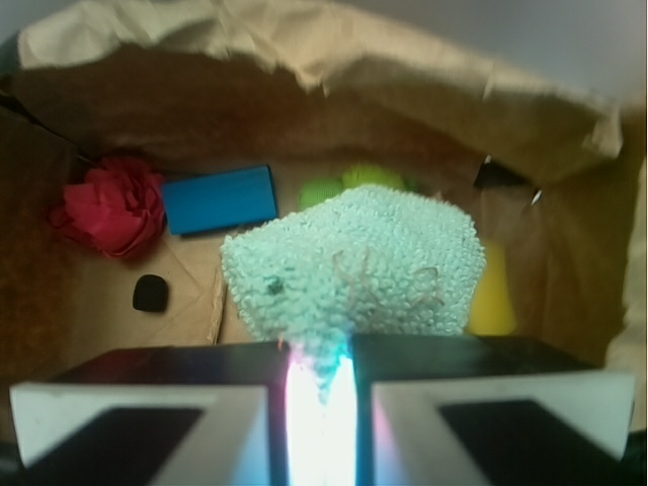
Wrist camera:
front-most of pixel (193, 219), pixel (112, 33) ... pixel (112, 33)
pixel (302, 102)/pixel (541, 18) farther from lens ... pixel (541, 18)
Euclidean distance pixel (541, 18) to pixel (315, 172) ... 22 cm
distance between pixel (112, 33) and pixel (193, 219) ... 10 cm
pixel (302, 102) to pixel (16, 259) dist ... 16 cm
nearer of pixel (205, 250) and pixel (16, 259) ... pixel (16, 259)
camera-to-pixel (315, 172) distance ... 21 cm
